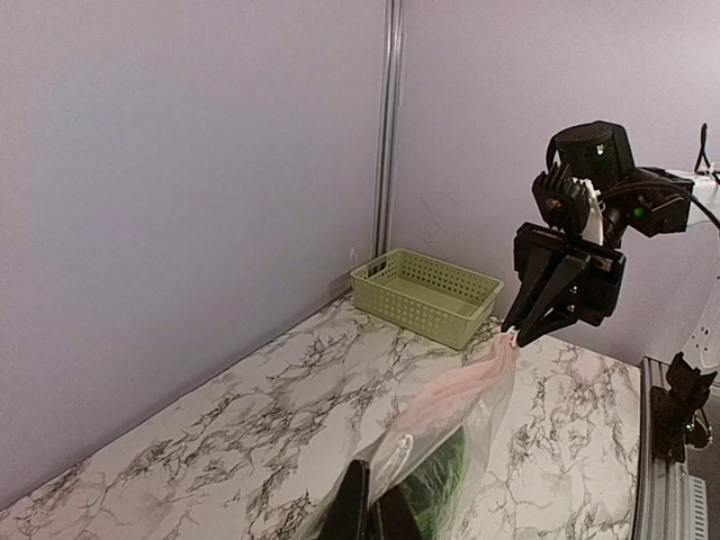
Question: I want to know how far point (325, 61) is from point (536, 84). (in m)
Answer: Approximately 0.428 meters.

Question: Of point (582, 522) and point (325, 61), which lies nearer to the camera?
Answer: Point (582, 522) is closest.

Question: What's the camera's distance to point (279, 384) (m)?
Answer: Close to 0.626 meters.

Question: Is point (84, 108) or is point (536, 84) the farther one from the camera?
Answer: Point (536, 84), by depth.

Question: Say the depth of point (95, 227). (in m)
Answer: Roughly 0.399 meters from the viewpoint.

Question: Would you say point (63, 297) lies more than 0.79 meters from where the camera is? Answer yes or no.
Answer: No

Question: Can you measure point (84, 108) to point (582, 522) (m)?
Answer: About 0.826 meters.

